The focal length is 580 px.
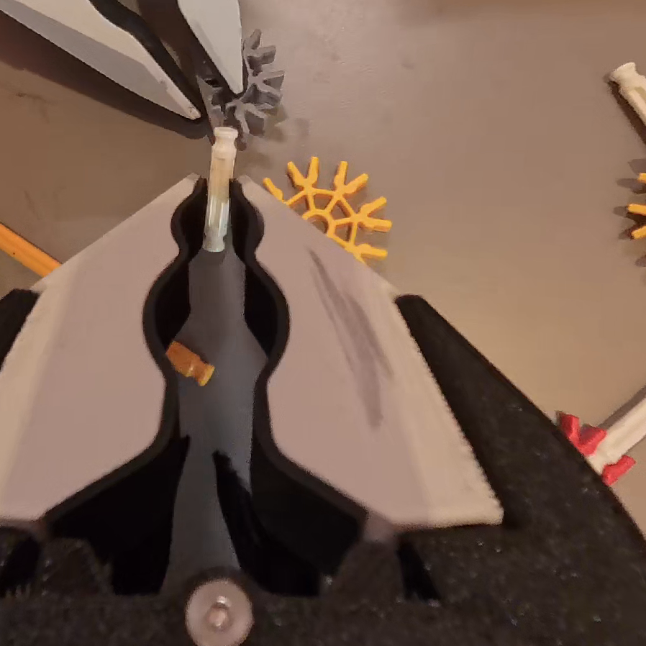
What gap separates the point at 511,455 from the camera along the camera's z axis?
0.08 m

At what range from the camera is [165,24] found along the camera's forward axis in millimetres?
158

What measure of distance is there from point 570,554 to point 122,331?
0.06 meters

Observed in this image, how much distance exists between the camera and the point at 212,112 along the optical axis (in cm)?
14.9

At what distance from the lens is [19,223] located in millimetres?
155

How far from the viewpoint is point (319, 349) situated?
8.8 centimetres

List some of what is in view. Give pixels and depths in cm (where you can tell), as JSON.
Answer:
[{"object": "small grey snowflake-shaped plastic connector", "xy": [247, 93], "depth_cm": 15.0}, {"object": "short white plastic rod", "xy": [218, 190]}]

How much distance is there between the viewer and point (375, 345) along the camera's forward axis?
90 millimetres

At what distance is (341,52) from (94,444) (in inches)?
5.26

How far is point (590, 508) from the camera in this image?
0.07 metres

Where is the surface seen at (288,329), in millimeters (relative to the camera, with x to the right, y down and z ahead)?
(-7, 0, 90)

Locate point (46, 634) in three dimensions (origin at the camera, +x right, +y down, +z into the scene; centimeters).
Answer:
(-2.5, 2.6, 5.0)

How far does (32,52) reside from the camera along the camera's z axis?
0.16 meters
